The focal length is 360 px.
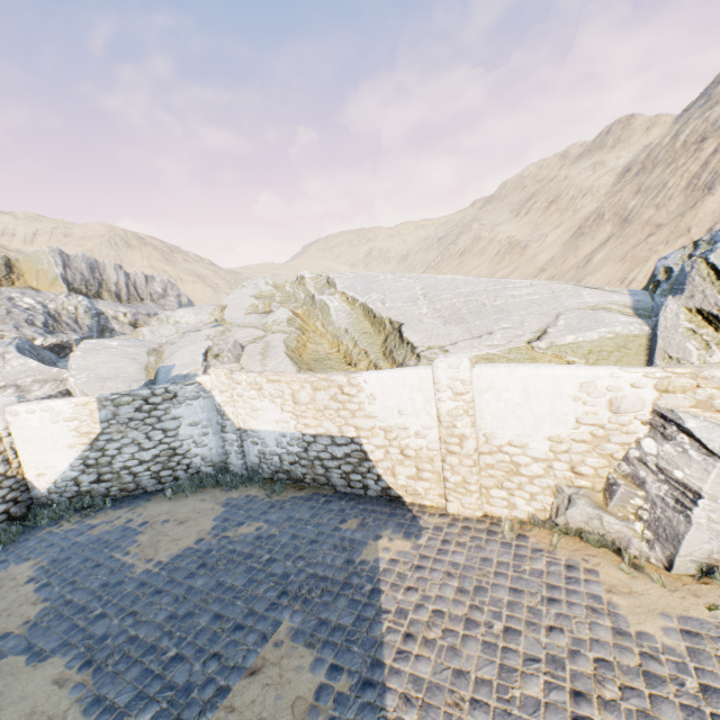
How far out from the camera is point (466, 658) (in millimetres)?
4559

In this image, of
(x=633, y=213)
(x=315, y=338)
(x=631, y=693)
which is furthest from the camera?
(x=633, y=213)

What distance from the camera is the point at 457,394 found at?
686 cm

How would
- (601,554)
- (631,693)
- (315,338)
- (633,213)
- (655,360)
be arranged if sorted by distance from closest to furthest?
(631,693) < (601,554) < (655,360) < (315,338) < (633,213)

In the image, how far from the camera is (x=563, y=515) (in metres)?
6.45

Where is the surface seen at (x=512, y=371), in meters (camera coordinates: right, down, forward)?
(2.74, 0.21, 6.46)

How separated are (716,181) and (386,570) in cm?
5053

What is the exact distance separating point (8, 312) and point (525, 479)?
24002mm

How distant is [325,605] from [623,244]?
47796 mm

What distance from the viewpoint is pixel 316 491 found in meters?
9.06

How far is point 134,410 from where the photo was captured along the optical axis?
9922 mm

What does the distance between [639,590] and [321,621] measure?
15.2 ft

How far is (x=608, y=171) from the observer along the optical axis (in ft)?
217

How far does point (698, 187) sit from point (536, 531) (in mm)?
49366

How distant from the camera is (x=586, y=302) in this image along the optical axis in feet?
31.6

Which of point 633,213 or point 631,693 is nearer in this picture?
point 631,693

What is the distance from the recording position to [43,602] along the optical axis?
6.54 meters

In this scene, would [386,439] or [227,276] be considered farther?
[227,276]

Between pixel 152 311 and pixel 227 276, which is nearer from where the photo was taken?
pixel 152 311

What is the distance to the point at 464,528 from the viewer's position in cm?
696

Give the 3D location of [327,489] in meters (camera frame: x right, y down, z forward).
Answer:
(-0.81, 3.27, 9.05)

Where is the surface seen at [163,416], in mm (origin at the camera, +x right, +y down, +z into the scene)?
(-5496, 1590, 10078)

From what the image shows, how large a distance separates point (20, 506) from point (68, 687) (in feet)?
22.6
